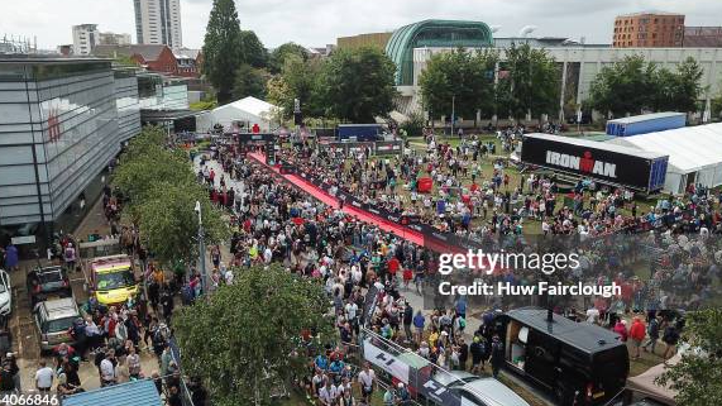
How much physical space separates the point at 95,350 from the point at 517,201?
22411 millimetres

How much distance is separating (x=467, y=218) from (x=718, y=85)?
6670cm

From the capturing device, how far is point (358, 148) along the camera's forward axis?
1760 inches

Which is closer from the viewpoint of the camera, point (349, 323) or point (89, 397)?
point (89, 397)

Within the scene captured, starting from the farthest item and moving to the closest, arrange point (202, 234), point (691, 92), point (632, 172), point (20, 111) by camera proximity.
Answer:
point (691, 92) > point (632, 172) > point (20, 111) > point (202, 234)

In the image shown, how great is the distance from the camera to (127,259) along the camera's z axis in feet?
65.4

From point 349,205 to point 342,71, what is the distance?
37.0m

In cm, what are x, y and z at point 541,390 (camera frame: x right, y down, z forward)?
(419, 434, 1377)

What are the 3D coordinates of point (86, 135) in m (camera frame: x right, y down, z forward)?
(-13.71, -3.35, 29.32)

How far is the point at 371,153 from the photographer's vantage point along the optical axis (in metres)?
45.4

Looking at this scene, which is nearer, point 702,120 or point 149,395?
point 149,395

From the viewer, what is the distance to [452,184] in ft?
111

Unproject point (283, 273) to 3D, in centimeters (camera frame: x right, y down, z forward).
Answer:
(-154, 141, 1174)

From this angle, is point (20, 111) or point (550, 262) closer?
point (550, 262)

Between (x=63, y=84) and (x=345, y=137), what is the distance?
29948 millimetres

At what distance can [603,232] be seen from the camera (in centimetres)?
2370

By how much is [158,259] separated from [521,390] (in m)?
11.7

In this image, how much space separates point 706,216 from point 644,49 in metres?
60.0

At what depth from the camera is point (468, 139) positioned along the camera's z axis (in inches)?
2297

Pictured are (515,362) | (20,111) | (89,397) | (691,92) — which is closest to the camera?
(89,397)

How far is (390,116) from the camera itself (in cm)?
6918

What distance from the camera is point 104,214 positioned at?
31018mm

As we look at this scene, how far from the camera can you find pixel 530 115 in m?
70.2
